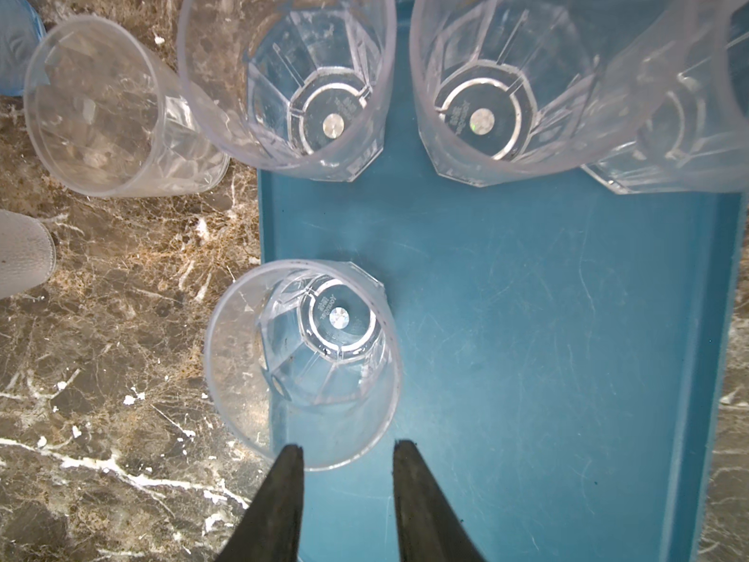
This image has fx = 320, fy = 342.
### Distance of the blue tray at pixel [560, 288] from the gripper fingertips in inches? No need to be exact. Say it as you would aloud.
seven inches

